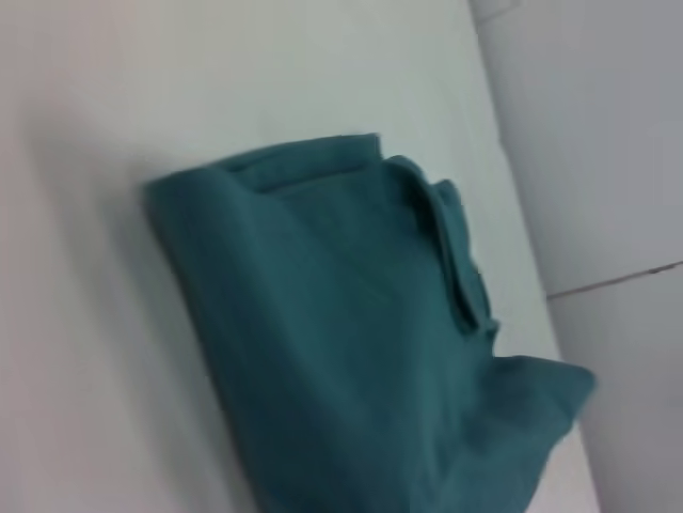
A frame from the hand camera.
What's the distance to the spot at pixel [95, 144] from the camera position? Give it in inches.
9.2 in
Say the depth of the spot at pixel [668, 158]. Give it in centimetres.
76.2 cm
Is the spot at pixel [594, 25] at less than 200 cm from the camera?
Yes
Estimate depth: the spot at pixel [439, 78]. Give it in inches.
26.0 in
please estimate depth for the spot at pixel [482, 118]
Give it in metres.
0.780 m
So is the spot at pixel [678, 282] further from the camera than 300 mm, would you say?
Yes
